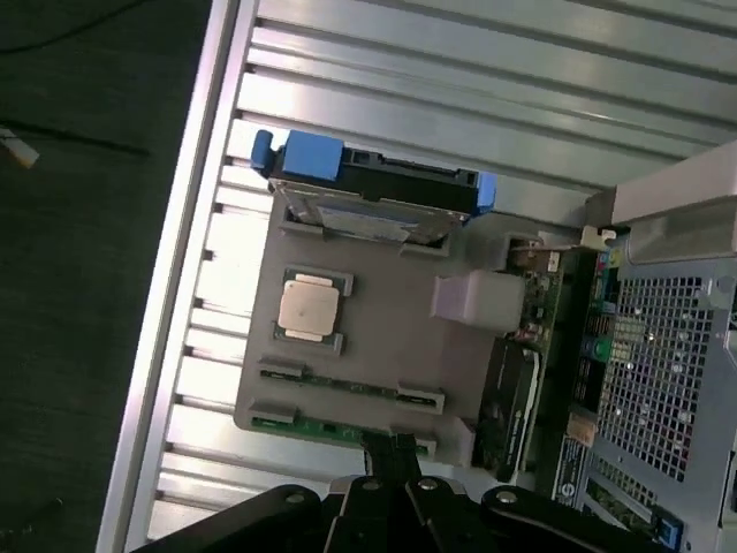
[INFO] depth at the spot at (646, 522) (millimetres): 255
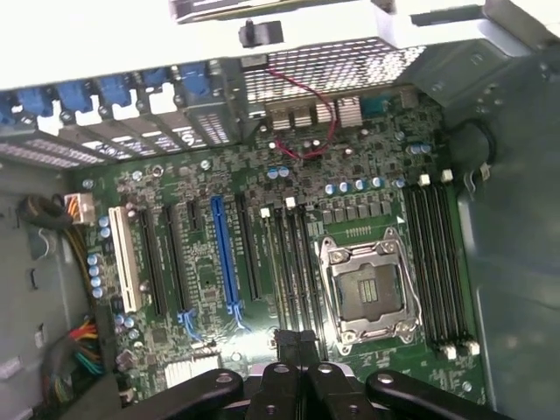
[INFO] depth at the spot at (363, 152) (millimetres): 304
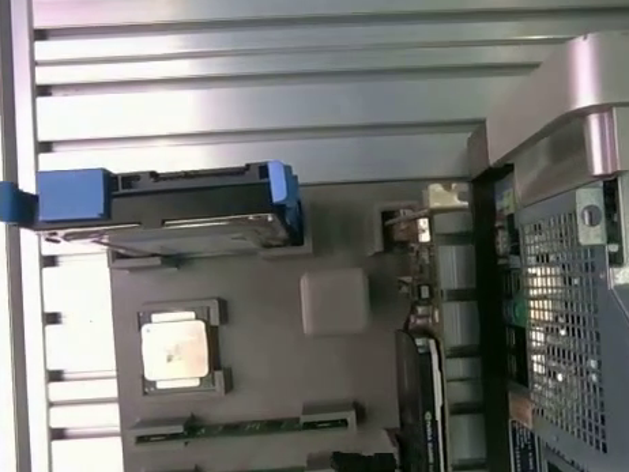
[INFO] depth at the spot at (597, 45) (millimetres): 213
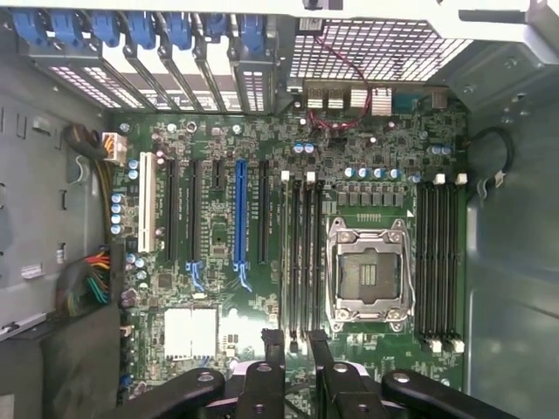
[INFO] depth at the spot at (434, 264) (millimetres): 314
